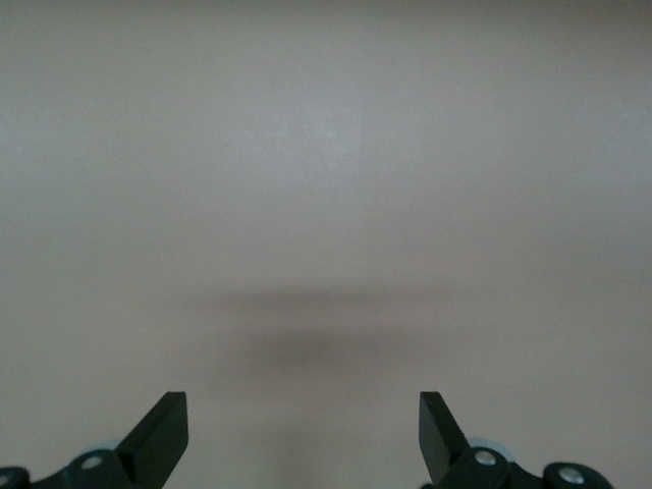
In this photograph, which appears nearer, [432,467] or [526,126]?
[432,467]

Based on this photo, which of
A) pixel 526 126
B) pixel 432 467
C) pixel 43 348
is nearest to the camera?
pixel 432 467

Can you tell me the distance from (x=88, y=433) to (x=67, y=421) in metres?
0.038

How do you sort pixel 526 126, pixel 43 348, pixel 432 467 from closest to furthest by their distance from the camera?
pixel 432 467, pixel 526 126, pixel 43 348

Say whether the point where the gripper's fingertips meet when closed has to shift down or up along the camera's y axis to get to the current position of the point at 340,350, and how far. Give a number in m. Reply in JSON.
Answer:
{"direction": "down", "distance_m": 0.099}

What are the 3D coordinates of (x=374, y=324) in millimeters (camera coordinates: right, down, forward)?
(71, 118, 620)

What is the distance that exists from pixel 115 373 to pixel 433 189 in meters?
0.579

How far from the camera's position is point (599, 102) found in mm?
579

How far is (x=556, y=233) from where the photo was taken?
60.3 centimetres

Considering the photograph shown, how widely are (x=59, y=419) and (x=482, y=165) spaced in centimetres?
78.4

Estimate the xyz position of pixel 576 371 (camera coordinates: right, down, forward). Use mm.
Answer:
(397, 197, 629)

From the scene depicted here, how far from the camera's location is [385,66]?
0.574 metres

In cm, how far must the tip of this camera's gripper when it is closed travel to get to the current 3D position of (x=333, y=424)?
52.5

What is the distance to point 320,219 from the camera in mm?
601

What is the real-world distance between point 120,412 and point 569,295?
743 millimetres

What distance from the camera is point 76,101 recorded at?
58.0cm

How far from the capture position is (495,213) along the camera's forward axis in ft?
1.966

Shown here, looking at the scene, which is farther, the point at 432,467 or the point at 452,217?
the point at 452,217

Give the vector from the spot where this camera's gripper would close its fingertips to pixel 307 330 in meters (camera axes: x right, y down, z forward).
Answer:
(-0.024, 0.066, 0.457)

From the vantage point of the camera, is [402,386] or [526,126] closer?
[526,126]

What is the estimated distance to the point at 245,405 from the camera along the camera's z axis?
636 mm

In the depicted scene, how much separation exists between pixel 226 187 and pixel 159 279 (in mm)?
178

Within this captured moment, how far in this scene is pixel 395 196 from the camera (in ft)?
1.957

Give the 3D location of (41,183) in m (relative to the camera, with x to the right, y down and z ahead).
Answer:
(-0.437, -0.099, 0.594)

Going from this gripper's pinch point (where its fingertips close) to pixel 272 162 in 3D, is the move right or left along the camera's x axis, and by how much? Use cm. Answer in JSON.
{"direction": "left", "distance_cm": 7.4}

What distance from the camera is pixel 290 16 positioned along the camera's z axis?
565 millimetres

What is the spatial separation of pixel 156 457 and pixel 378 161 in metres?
0.522
